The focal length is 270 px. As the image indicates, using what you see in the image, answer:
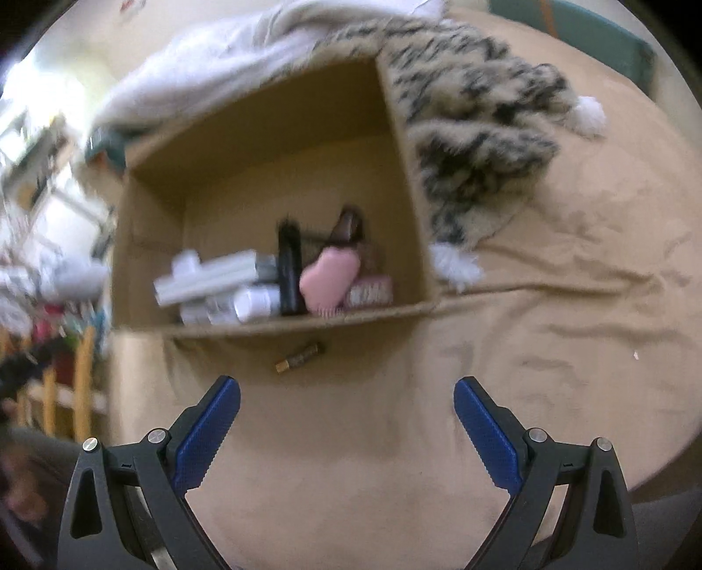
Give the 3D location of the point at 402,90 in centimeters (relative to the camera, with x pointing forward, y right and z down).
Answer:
(24.5, 6.5, -25.8)

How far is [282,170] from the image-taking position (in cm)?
25.7

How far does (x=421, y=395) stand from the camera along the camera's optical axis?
182 millimetres

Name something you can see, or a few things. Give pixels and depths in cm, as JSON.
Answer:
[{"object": "pink brush", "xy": [327, 279], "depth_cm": 20.3}, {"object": "patterned blanket", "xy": [474, 149], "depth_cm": 16.7}, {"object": "small gold tube", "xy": [299, 356], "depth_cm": 21.9}, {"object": "black tube", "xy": [290, 272], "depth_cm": 21.4}]

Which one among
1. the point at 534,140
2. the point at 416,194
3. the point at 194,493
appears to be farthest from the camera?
the point at 194,493

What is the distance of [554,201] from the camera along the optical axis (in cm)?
19.6

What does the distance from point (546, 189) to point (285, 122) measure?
265mm

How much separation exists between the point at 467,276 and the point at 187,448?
0.669 feet

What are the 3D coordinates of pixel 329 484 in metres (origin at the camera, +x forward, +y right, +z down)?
(0.174, -0.015, 0.139)

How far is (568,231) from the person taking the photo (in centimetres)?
18.4

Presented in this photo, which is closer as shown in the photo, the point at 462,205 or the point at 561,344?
the point at 561,344

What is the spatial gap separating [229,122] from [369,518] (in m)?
0.350

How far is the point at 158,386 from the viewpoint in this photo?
0.830 feet

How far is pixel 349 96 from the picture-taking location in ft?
0.580

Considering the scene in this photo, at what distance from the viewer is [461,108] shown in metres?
0.194

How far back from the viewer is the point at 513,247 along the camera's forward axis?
0.646 ft

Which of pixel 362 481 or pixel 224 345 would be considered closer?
pixel 362 481

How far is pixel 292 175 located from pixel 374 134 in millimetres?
94
